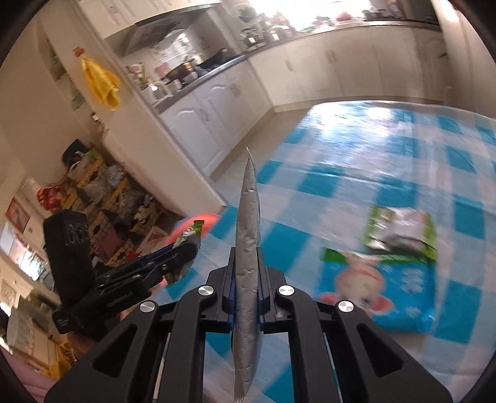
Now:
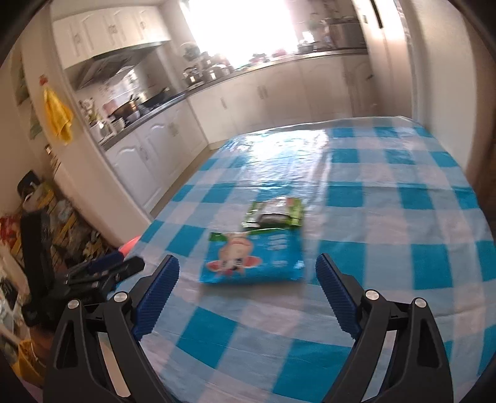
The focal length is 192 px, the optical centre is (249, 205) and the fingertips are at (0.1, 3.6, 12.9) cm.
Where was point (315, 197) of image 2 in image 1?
[442, 214]
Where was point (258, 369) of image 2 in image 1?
out of view
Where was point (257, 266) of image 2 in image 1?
[388, 312]
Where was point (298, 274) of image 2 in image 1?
[427, 326]
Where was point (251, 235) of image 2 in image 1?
[382, 264]
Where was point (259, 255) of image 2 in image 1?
[391, 296]
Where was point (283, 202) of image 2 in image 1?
[418, 221]
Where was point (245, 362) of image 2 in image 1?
out of view
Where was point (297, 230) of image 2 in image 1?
[433, 266]
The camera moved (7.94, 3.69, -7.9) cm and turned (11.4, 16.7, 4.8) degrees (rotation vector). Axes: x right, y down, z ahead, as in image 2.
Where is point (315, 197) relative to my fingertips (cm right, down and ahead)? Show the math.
In image 1: (442, 214)
Lens distortion: too large to triangulate
Depth by eye ~ 26.4 cm
Right of the camera ~ 9.5 cm
Down from the camera ~ -1.2 cm
Offset = (right, down, depth) - fingertips = (9.5, -1.2, 26.4) - (0.1, 3.6, 12.9) = (9.4, -4.8, 13.5) cm
If I closed now, would that point be between the fingertips? no
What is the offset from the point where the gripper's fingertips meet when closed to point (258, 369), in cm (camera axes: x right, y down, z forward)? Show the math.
In image 1: out of view, so can't triangulate
Depth by eye ~ 12.1 cm
Right of the camera ~ 0.8 cm
Down from the camera ~ 14.3 cm
Offset = (right, down, depth) - fingertips = (0.8, 14.3, 12.1) - (0.1, 3.6, 12.9) = (0.7, 10.7, -0.8) cm
If I closed now, would that point be between the fingertips? no
